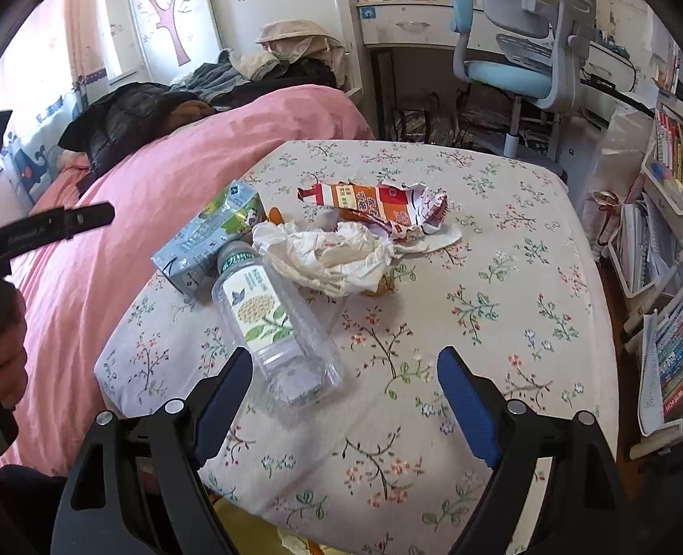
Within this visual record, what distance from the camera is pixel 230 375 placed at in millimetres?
90

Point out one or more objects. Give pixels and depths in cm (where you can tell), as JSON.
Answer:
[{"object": "light blue carton", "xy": [208, 243], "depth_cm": 24.0}, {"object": "clear plastic bottle", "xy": [274, 327]}]

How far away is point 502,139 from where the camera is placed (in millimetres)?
973

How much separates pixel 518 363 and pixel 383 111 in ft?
4.45

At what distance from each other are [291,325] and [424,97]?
164.3 cm

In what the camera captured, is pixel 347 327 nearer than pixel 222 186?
Yes

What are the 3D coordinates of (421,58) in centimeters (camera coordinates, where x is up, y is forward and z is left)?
(126.5, 115.1, -46.2)

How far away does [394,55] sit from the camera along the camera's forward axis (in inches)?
46.77

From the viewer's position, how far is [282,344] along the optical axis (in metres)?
0.14

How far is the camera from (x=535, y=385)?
5.95 inches

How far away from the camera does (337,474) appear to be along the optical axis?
140 mm

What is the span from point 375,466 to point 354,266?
130 millimetres

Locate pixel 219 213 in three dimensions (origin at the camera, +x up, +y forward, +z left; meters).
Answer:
(0.067, 0.261, 0.127)

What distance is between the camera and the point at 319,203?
0.835 ft

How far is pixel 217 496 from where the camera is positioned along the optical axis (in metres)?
0.13

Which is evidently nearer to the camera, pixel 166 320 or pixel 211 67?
pixel 166 320

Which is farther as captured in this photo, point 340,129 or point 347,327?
point 340,129

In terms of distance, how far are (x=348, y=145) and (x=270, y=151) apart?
0.15 meters
